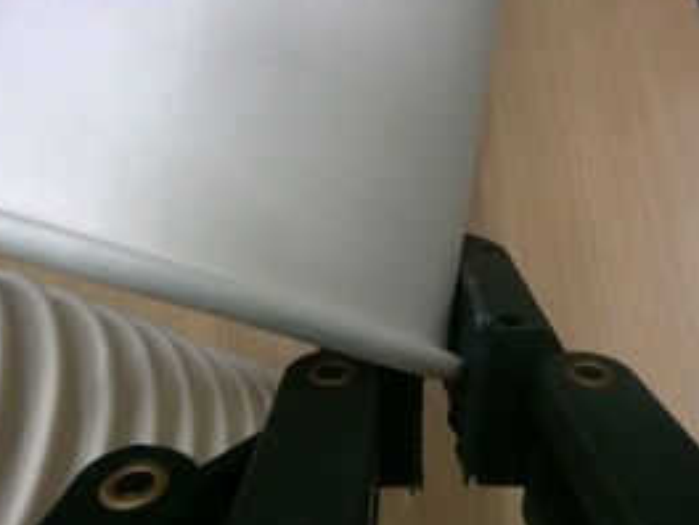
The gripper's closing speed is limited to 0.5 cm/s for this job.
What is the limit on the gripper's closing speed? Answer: 0.5 cm/s
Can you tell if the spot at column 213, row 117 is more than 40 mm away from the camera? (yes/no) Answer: Yes
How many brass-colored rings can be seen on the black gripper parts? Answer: Three brass-colored rings are visible.
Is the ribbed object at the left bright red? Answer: No, the ribbed object at the left is white or off-white.
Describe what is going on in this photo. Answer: A black gripper is at the corner of a smooth, flat silver object with a rounded edge. A pale ribbed object is at the lower left, and a light wood-grain surface lies underneath.
